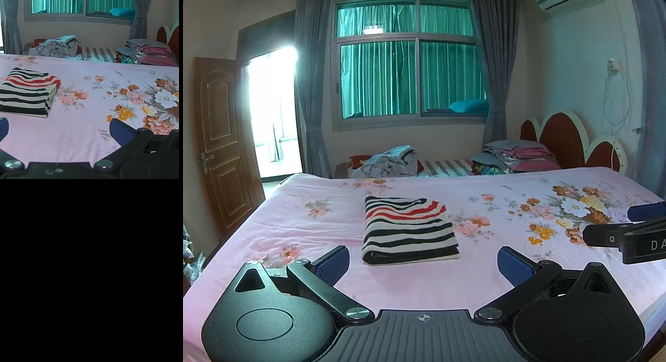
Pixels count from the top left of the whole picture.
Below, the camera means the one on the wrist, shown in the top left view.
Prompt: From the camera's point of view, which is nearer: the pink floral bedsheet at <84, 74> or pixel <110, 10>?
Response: The pink floral bedsheet at <84, 74>.

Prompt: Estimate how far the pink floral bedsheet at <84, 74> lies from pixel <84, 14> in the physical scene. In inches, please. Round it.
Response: 66 in.

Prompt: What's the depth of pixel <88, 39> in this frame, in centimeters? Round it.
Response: 223 cm.

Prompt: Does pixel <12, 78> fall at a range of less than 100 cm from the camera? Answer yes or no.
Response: Yes.

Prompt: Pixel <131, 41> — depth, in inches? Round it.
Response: 67 in.

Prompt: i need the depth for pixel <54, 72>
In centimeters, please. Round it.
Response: 79 cm.

